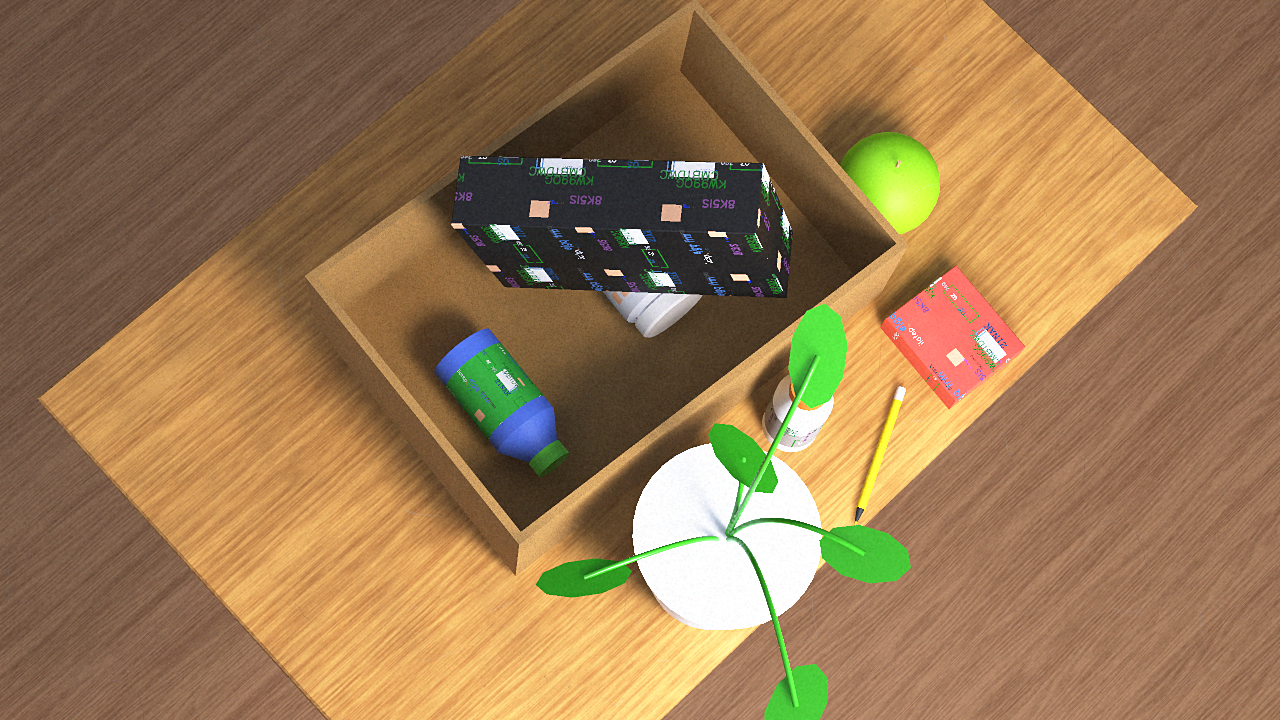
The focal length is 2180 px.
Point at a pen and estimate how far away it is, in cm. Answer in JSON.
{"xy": [879, 452], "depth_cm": 174.2}
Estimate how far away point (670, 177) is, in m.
1.56
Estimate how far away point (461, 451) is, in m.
1.72
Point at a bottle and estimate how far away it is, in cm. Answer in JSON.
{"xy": [502, 401], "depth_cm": 167.8}
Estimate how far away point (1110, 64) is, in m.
2.91
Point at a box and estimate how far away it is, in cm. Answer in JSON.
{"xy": [625, 225], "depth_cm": 156.2}
